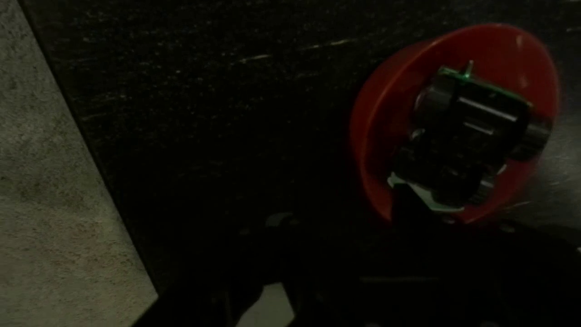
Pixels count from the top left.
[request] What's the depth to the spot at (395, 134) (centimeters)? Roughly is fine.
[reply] 20 centimeters.
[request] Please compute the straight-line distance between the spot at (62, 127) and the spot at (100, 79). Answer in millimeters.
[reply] 501 millimeters.
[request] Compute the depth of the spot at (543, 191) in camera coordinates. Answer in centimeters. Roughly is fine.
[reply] 28 centimeters.
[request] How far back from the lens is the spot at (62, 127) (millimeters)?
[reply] 579 millimeters.
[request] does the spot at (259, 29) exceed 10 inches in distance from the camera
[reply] No.
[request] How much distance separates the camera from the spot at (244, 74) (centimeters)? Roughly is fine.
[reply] 19 centimeters.
